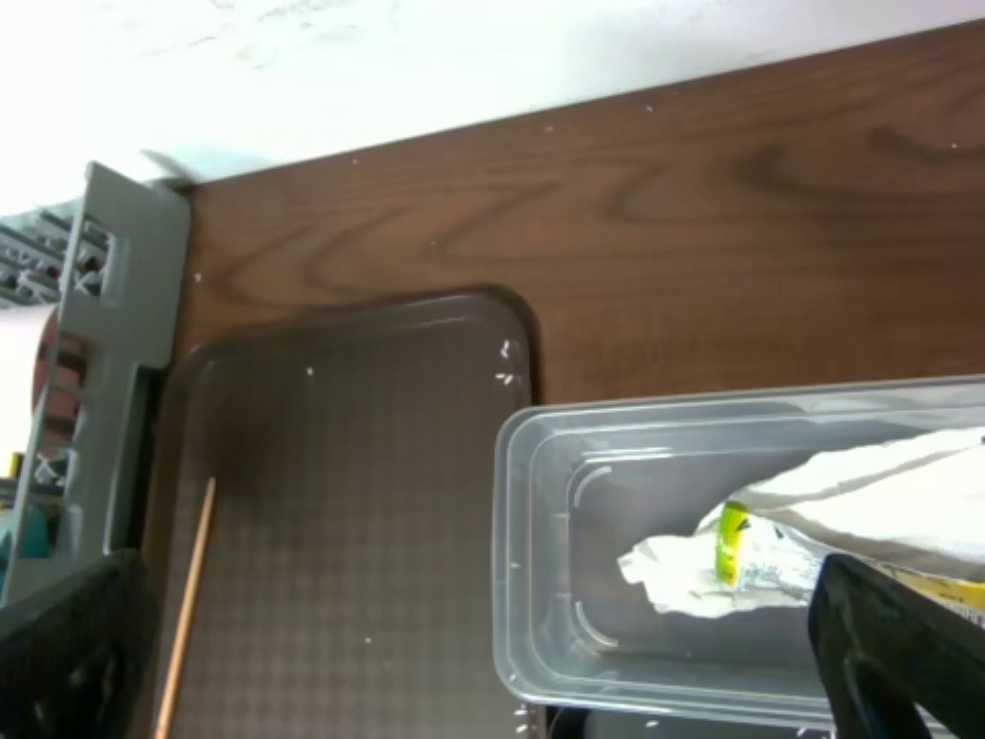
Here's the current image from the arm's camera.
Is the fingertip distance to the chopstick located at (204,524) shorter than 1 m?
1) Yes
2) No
1
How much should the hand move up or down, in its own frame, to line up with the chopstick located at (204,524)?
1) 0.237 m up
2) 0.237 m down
2
